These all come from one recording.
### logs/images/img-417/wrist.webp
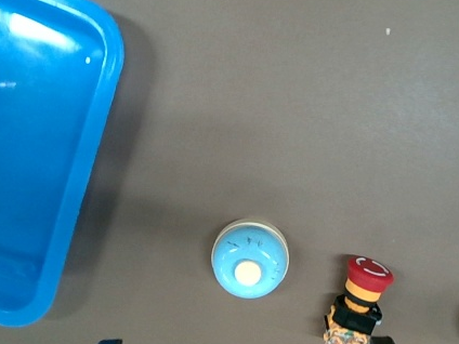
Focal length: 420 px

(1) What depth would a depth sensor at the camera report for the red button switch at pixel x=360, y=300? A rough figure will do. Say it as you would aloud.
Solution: thirty-two centimetres
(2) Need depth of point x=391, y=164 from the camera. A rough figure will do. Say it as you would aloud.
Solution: thirty-three centimetres
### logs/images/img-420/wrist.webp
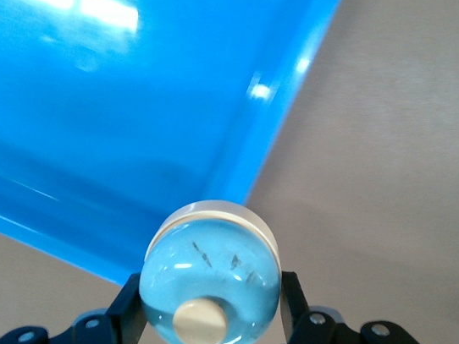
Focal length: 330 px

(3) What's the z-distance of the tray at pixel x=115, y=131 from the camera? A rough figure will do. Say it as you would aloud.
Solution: twenty-three centimetres
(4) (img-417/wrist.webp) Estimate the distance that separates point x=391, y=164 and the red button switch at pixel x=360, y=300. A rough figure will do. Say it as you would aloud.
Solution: eleven centimetres
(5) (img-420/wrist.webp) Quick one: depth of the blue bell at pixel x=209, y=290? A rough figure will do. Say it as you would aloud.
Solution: twelve centimetres
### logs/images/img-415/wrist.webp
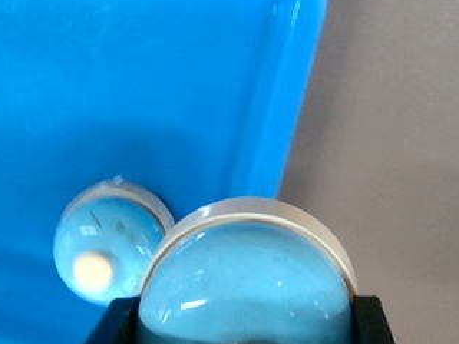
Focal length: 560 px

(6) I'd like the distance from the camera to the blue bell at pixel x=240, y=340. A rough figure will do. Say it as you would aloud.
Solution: thirteen centimetres
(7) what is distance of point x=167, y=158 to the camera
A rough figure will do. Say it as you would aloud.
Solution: thirty-one centimetres
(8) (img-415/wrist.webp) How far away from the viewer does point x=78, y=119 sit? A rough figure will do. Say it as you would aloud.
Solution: thirty-one centimetres
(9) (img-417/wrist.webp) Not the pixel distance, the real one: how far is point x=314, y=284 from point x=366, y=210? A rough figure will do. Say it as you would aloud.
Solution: eight centimetres
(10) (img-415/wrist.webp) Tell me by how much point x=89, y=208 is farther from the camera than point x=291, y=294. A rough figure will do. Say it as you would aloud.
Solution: seventeen centimetres
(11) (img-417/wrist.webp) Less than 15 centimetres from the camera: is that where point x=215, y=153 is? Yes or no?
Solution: no
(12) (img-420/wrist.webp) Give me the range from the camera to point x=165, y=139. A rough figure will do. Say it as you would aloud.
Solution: twenty-three centimetres
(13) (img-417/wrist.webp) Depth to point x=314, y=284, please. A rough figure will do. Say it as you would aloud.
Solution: thirty-five centimetres
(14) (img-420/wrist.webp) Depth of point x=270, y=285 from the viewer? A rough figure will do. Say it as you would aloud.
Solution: thirteen centimetres
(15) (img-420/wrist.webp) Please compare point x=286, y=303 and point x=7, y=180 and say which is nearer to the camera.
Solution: point x=286, y=303
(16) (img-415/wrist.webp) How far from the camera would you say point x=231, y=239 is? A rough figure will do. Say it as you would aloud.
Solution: fourteen centimetres
